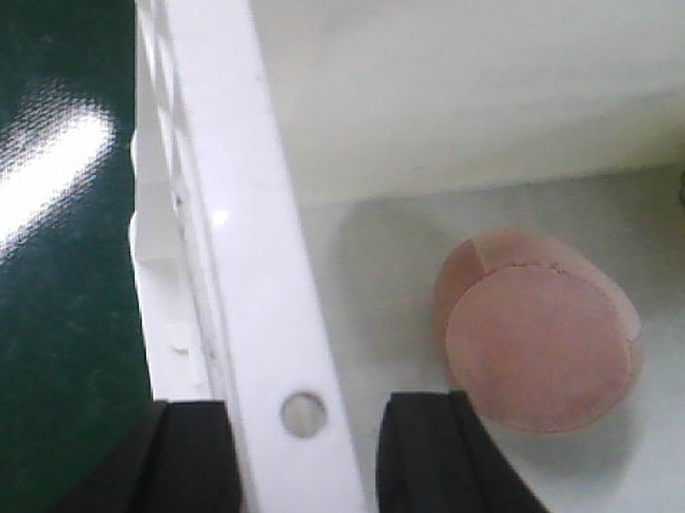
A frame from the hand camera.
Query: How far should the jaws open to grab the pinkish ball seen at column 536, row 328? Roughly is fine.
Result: 8 centimetres
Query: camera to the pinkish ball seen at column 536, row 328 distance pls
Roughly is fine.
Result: 30 centimetres
